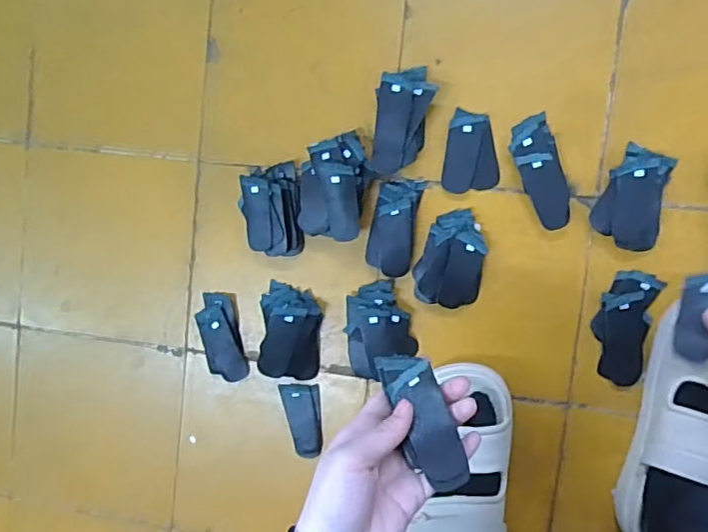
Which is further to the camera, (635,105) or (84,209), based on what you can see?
(84,209)

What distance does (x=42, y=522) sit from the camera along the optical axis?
66.6 centimetres

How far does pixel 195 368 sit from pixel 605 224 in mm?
432

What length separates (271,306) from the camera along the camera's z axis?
577 mm

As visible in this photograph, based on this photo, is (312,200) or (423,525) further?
(312,200)

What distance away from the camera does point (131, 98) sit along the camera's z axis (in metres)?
0.599

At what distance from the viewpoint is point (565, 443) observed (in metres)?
0.550

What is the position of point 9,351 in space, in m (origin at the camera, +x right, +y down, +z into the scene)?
(-0.371, 0.092, 0.636)

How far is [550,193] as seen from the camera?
520mm

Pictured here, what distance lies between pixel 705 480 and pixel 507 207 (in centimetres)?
27.8

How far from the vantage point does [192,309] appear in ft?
1.974

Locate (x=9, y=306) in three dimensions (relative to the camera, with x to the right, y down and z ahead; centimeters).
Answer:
(-37.1, 4.4, 63.6)

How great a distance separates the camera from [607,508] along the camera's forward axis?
540mm

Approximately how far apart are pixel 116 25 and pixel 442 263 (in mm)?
412

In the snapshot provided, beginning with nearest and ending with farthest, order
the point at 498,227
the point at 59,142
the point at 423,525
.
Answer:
1. the point at 423,525
2. the point at 498,227
3. the point at 59,142

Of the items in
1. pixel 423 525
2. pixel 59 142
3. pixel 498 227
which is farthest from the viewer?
pixel 59 142

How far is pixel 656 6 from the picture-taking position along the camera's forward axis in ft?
1.648

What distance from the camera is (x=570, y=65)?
52.6 cm

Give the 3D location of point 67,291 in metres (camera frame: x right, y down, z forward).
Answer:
(-0.306, 0.027, 0.629)

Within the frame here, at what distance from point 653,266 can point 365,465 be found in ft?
1.130

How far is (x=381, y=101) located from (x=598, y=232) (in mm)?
235

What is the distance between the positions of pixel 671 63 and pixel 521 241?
207mm

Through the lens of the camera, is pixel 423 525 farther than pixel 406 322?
No
